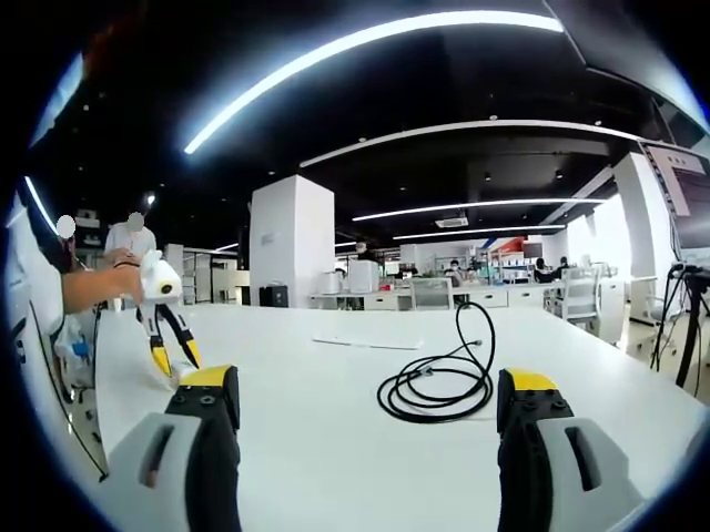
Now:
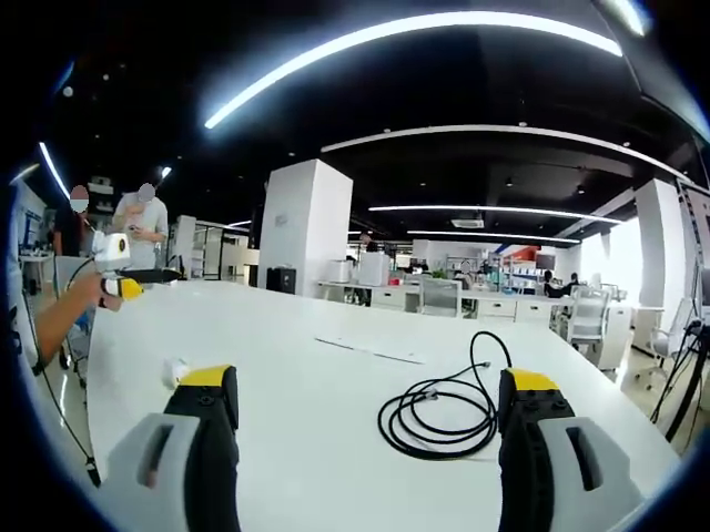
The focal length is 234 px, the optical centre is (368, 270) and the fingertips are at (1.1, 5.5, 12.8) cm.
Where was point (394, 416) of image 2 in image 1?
[392, 391]
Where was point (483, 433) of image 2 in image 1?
[479, 395]
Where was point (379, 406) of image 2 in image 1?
[377, 385]
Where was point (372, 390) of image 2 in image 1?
[369, 374]
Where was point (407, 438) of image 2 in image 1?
[406, 407]
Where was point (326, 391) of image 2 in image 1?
[327, 380]
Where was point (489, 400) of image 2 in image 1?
[483, 369]
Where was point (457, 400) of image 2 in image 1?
[452, 374]
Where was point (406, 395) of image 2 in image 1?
[402, 374]
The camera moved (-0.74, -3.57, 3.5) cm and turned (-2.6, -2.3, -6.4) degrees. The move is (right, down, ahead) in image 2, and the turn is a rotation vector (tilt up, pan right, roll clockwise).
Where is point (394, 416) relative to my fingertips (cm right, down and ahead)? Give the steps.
Match in image 1: (392, 391)
Lens distortion: too large to triangulate
Estimated depth: about 26.6 cm
Right of the camera: about 3.4 cm
Down from the camera: about 19.3 cm
From the fingertips = (right, down, depth) - fingertips = (3.4, 19.3, 26.6) - (1.1, 5.5, 12.8) = (2.3, 13.8, 13.8) cm
If I closed now, would that point be between the fingertips? no
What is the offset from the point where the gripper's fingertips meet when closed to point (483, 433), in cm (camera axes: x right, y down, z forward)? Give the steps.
Match in image 1: (479, 395)
Lens distortion: too large to triangulate
Estimated depth: about 21.4 cm
Right of the camera: about 14.3 cm
Down from the camera: about 20.5 cm
From the fingertips = (right, down, depth) - fingertips = (14.3, 20.5, 21.4) - (1.1, 5.5, 12.8) = (13.2, 15.0, 8.6) cm
If I closed now, would that point be between the fingertips? no
